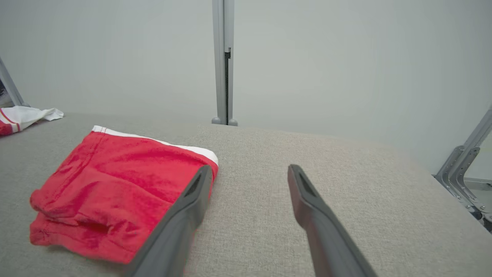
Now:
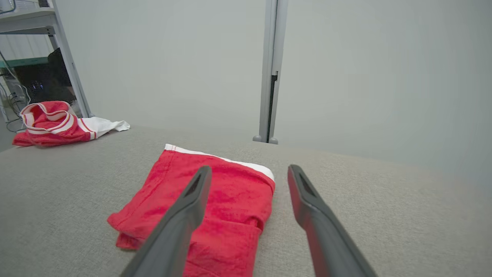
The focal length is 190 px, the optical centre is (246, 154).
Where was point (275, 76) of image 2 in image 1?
[228, 53]
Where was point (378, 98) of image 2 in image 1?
[330, 75]
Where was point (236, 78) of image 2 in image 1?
[188, 55]
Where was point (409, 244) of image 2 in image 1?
[343, 213]
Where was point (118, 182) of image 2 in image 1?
[41, 178]
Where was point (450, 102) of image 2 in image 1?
[393, 77]
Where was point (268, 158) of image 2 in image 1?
[217, 140]
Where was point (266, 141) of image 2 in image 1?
[226, 122]
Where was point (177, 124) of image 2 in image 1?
[127, 109]
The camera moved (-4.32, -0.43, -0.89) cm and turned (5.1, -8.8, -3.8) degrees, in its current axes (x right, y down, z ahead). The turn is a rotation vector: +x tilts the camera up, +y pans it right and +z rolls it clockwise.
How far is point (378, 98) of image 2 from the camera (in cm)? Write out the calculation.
Same point in image 1: (330, 75)
Lens distortion: small
Without the rotation = (330, 75) rotated by (-5.1, 8.8, 3.8) degrees = (369, 95)
Shift in x = 369 - 378 = -9 px, too small to triangulate
Depth ≈ 63.1 cm
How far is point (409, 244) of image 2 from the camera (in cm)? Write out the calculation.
Same point in image 1: (343, 213)
Lens distortion: too large to triangulate
Depth ≈ 22.1 cm
